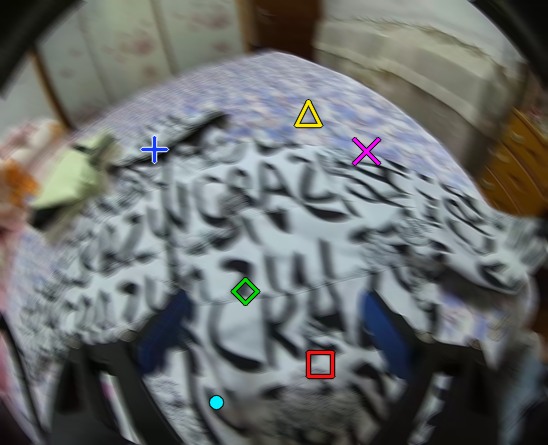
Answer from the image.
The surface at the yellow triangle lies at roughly 37.5 centimeters from the camera.
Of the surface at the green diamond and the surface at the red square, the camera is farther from the surface at the green diamond.
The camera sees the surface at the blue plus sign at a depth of 36.5 centimeters.
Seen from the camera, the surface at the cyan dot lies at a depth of 14.2 centimeters.
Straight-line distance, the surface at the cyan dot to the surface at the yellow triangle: 47.9 centimeters.
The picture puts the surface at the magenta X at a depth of 29.4 centimeters.
